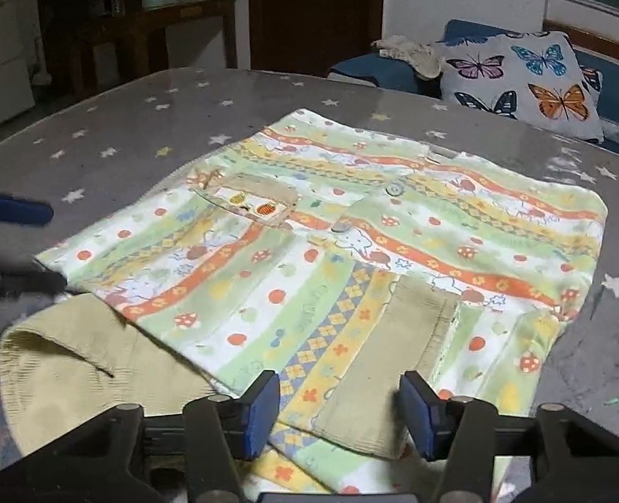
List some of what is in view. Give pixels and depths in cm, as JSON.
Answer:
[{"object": "tan cuff", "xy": [389, 363], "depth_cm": 18.4}]

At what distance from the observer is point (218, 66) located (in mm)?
2536

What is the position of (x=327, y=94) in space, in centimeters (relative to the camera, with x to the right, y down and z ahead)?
(2.3, -22.0, 55.2)

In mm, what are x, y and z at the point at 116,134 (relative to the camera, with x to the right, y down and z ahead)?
(-244, -149, 469)

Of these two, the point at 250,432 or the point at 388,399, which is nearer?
the point at 250,432

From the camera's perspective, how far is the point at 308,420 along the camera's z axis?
16.0 centimetres

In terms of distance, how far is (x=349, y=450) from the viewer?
5.88 inches

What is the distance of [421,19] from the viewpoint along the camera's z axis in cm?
174.3

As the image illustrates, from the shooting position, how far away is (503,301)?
214mm

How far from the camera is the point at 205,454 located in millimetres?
70

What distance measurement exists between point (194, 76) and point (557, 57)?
1.320m

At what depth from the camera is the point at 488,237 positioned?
0.898 ft

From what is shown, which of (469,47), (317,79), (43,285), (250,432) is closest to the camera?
(250,432)

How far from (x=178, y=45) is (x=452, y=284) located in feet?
9.764

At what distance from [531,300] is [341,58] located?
2255 millimetres

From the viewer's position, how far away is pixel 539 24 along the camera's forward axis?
1458 mm

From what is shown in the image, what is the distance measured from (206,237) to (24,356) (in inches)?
5.42

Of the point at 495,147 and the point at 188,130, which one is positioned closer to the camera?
the point at 495,147
